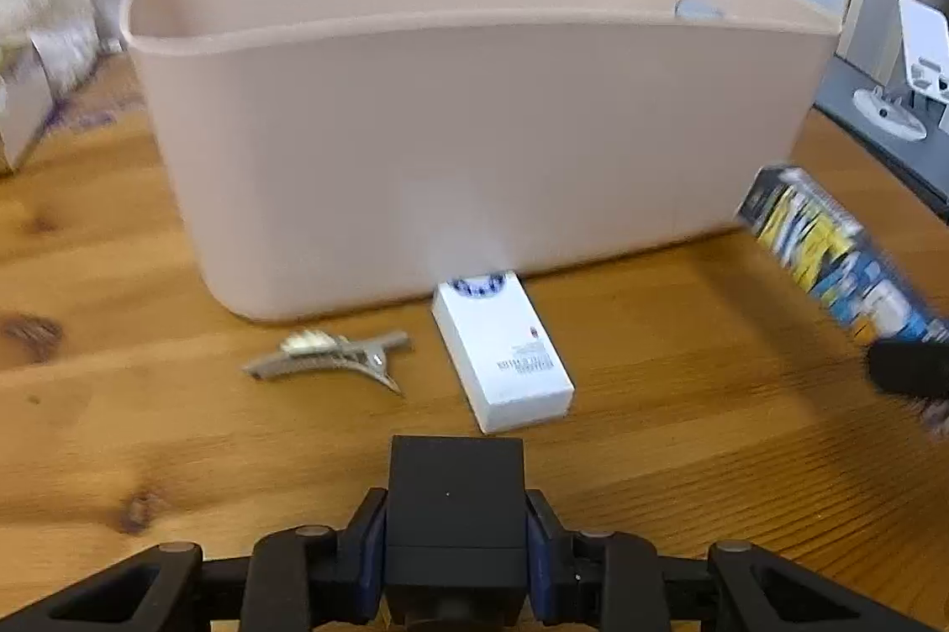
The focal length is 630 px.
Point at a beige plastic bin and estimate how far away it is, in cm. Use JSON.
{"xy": [482, 142], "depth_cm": 19.0}
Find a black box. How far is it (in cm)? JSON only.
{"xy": [456, 503], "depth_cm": 13.1}
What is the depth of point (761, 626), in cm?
6.8
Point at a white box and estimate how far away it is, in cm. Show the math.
Location: (507, 352)
Opposite edges: (456, 369), (546, 332)
Size in the image = sqrt((546 - 456)^2 + (369 - 332)^2) = 97 px
True size ≈ 3.5 cm
Distance from the camera = focal length * true size / size in the image = 630 * 3.5 / 97 = 22.7 cm
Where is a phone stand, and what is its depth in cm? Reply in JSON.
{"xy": [919, 66], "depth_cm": 46.6}
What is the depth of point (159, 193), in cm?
30.2
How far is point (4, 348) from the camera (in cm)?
22.4
